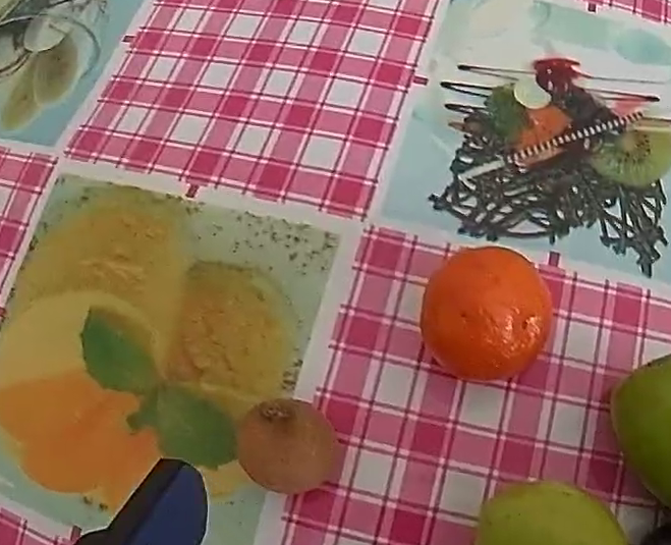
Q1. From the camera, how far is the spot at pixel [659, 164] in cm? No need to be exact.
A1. 20 cm.

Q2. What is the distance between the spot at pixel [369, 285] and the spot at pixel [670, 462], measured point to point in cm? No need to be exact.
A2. 10 cm.

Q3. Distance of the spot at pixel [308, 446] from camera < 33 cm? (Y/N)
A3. Y.

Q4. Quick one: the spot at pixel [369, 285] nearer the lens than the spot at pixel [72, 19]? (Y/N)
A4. Y.

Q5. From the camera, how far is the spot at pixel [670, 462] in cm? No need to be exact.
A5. 14 cm.

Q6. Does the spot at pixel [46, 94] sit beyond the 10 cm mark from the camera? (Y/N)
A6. Y.

